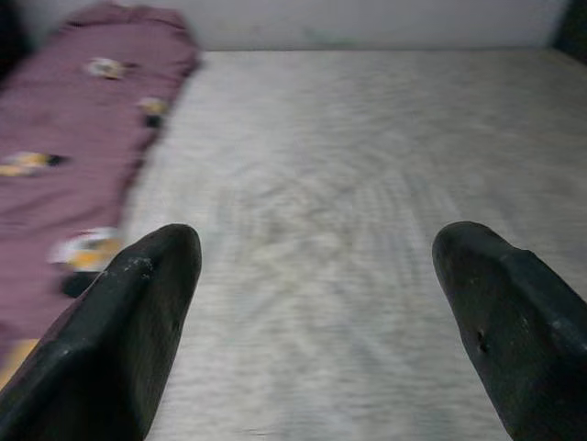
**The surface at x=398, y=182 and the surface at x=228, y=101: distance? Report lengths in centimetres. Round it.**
About 51 centimetres

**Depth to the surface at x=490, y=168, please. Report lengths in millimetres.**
About 741 millimetres

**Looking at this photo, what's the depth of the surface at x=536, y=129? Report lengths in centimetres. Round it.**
About 86 centimetres

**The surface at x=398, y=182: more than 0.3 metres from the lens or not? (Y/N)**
Y

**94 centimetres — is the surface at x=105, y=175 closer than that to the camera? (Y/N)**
Y

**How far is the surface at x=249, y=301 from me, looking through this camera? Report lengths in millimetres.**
About 503 millimetres

